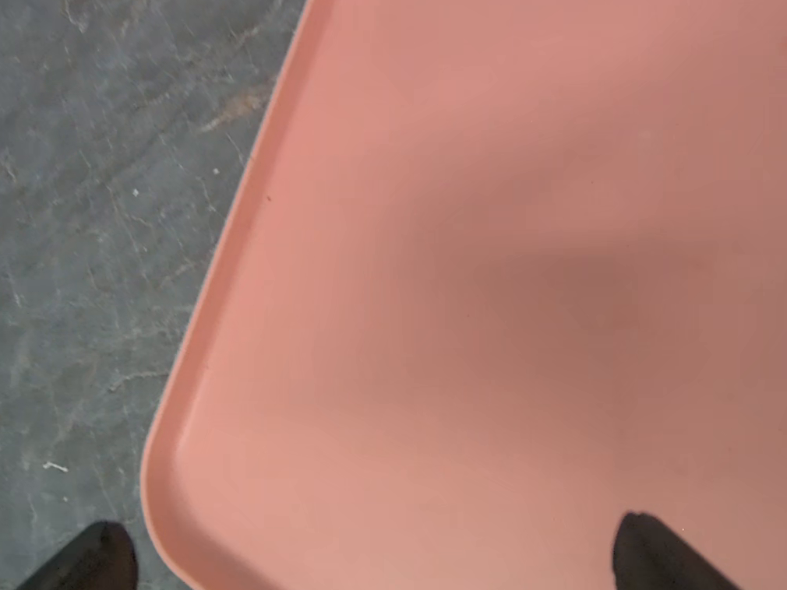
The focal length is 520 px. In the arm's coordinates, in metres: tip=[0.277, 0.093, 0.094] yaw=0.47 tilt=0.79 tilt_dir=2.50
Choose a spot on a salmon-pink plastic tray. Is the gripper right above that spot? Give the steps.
Salmon-pink plastic tray: pixel (682, 226)
Spot straight below the gripper: (473, 467)
Error right in the picture ≈ 0.067 m
Error up in the picture ≈ 0.067 m
Picture right, in the arm's axes = (cos(yaw), sin(yaw)) = (cos(0.47), sin(0.47)) = (0.892, 0.453)
Picture up, in the arm's axes = (-sin(yaw), cos(yaw)) = (-0.453, 0.892)
Move = error right · picture right + error up · picture up = 0.067 · (0.892, 0.453) + 0.067 · (-0.453, 0.892) = (0.029, 0.090) m
New position = tip + move = (0.277, 0.093) + (0.029, 0.090) = (0.306, 0.183) m
Length of the move = √(0.029² + 0.090²) = 0.095 m
Lined up (within 0.02 m)? 0.095 ≥ 0.02, so no
